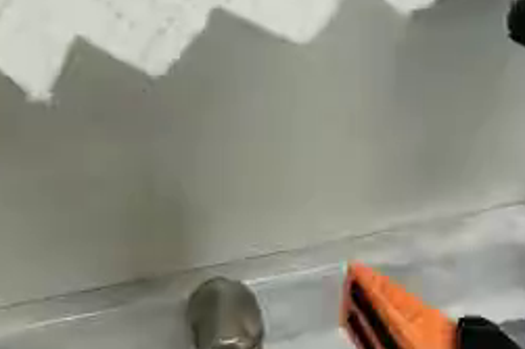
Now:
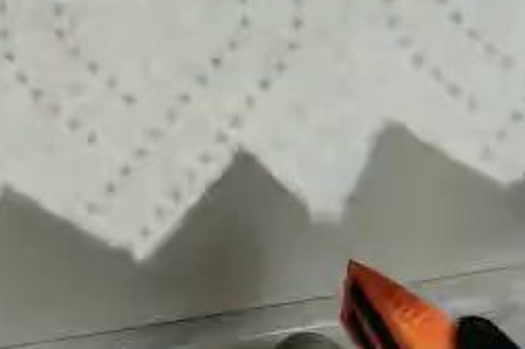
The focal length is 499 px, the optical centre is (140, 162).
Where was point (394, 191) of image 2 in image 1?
[303, 154]
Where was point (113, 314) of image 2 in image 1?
[61, 278]
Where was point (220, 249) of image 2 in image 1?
[153, 213]
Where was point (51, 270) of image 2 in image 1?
out of view
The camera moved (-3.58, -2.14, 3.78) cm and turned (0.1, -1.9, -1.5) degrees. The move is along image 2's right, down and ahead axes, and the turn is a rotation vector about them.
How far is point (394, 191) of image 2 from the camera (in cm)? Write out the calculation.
Same point in image 1: (303, 154)
Lens distortion: small
Without the rotation = (303, 154) rotated by (-0.1, 1.9, 1.5) degrees = (322, 159)
Parallax in x = 322 − 394 = -72 px
Pixels from centre = 322 − 140 = 182 px
Depth = (focal length × move right − pixels from centre × move ahead) ÷ parallax = (499 × (-3.58) − 182 × 3.78) ÷ (-72) = (-1786.42 − 687.96) ÷ (-72) = -2474.38 ÷ (-72) = 34.4 cm
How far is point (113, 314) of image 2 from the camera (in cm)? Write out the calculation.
Same point in image 1: (61, 278)
Lens distortion: small
Without the rotation = (61, 278) rotated by (-0.1, 1.9, 1.5) degrees = (75, 276)
Parallax in x = 75 − 113 = -38 px
Pixels from centre = 75 − 140 = -65 px
Depth = (focal length × move right − pixels from centre × move ahead) ÷ parallax = (499 × (-3.58) − (-65) × 3.78) ÷ (-38) = (-1786.42 − (-245.7)) ÷ (-38) = -1540.72 ÷ (-38) = 40.5 cm
